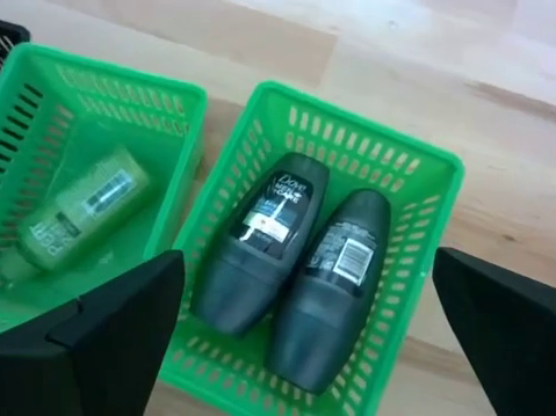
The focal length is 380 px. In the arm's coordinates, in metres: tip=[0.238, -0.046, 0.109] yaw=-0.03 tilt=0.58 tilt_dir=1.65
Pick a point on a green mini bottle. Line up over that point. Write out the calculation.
Green mini bottle: pixel (79, 217)
Where the gripper would land: (314, 278)
Gap right in the image ≈ -0.132 m
Gap up in the image ≈ 0.034 m
Image right, in the arm's axes = (cos(yaw), sin(yaw)) = (cos(-0.03), sin(-0.03)) = (1.000, -0.030)
Image up, in the arm's axes = (-sin(yaw), cos(yaw)) = (0.030, 1.000)
Move = gap right × image right + gap up × image up = -0.132 × (1.000, -0.030) + 0.034 × (0.030, 1.000) = (-0.131, 0.038) m
Target = tip + move = (0.238, -0.046) + (-0.131, 0.038) = (0.107, -0.008) m
Distance to move = √((-0.131)² + 0.038²) = 0.136 m
Lined up already (within 0.02 m)? 0.136 ≥ 0.02, so no
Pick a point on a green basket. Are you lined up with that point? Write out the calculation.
Green basket: pixel (71, 104)
Where the gripper would land: (314, 278)
Gap right in the image ≈ -0.155 m
Gap up in the image ≈ 0.110 m
Image right, in the arm's axes = (cos(yaw), sin(yaw)) = (cos(-0.03), sin(-0.03)) = (1.000, -0.030)
Image up, in the arm's axes = (-sin(yaw), cos(yaw)) = (0.030, 1.000)
Move = gap right × image right + gap up × image up = -0.155 × (1.000, -0.030) + 0.110 × (0.030, 1.000) = (-0.152, 0.115) m
Target = tip + move = (0.238, -0.046) + (-0.152, 0.115) = (0.086, 0.069) m
Distance to move = √((-0.152)² + 0.115²) = 0.191 m
Lined up (within 0.02 m)? 0.191 ≥ 0.02, so no
